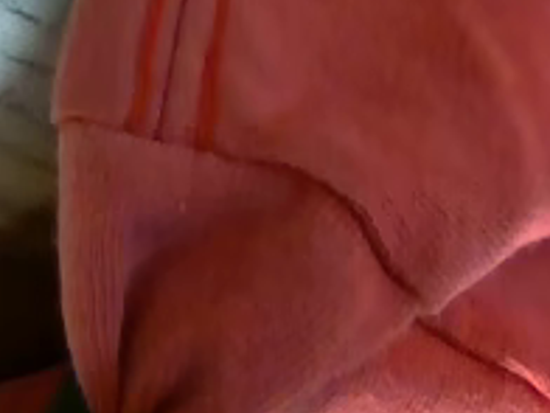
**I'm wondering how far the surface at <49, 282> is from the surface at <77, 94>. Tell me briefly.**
About 53 mm apart.

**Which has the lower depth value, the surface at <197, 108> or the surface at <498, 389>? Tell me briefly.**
I'd say the surface at <197, 108>.

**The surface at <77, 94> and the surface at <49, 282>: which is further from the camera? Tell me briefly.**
The surface at <49, 282>, I'd say.

